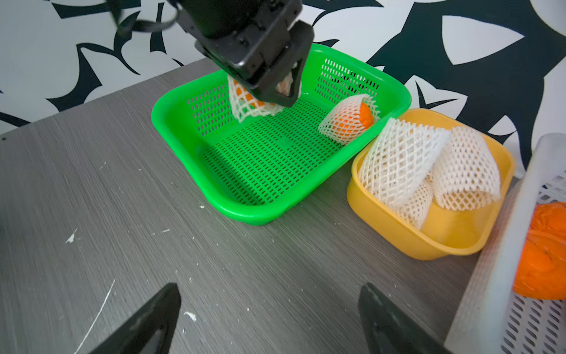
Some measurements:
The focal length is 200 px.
### Which way and how far, horizontally and vertically, to line the fingers up with the sixth orange at [366, 118]? Answer in a sentence.
Slide 6.0 in to the right and 1.0 in up.

### How far must the end effector move forward until its tips are level with the yellow tub at [429, 248]? Answer in a sentence.
I'd say 4.2 in.

### Fingertips: closer than 3 in to the green basket at [245, 211]? True or false?
False

### What lateral correction lines the TCP up with the yellow tub at [429, 248]? Answer in a sentence.
It comes to 7.0 in to the right.

